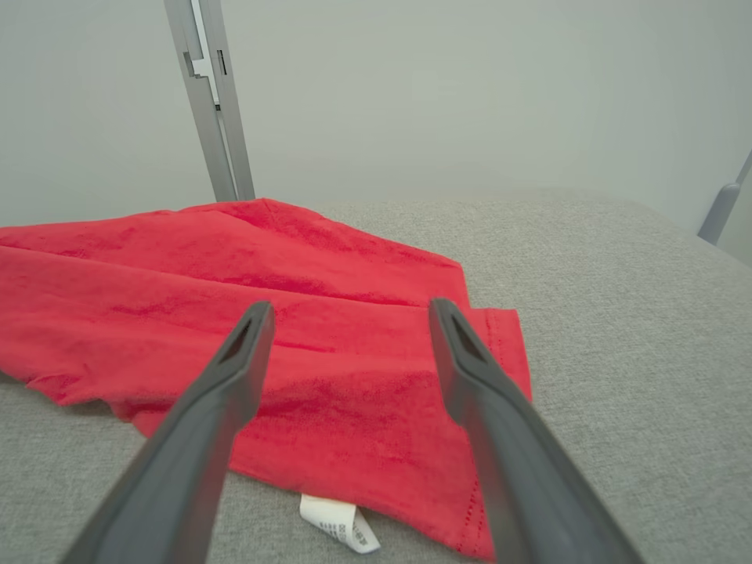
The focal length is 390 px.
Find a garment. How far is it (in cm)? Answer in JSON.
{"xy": [95, 306], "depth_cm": 23.7}
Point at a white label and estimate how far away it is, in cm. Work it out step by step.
Location: (334, 515)
Edges: (302, 495), (378, 543)
Span in the image = sqrt((378 - 302)**2 + (543 - 495)**2) = 90 px
True span ~ 3.5 cm
Distance from the camera = focal length * true span / span in the image = 390 * 3.5 / 90 = 15.2 cm
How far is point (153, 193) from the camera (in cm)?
72.0
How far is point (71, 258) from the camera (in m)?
0.247
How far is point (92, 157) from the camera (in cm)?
67.8
